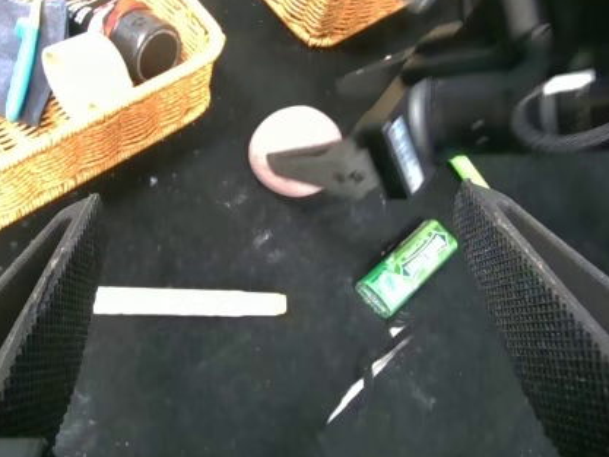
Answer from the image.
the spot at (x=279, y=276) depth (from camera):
13 inches
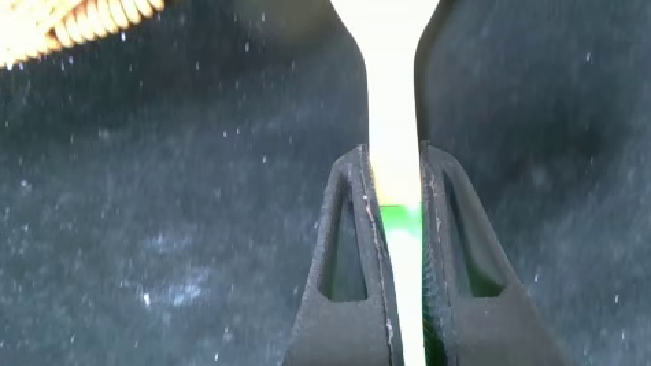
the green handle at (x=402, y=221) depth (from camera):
5 inches
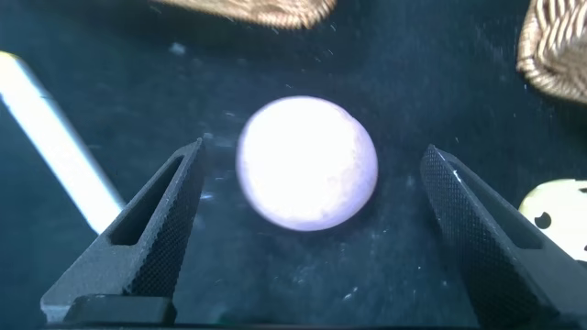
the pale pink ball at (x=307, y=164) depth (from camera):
5 inches
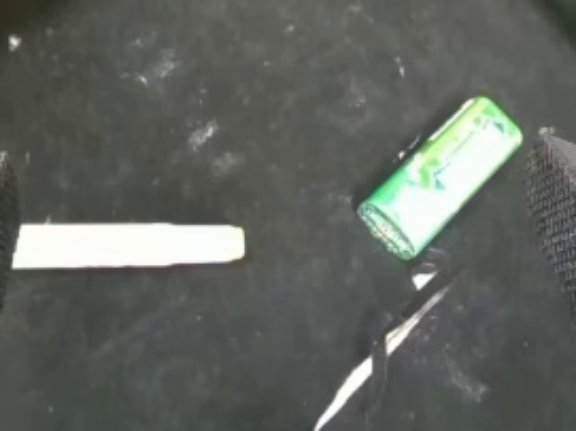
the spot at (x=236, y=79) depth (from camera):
12 inches
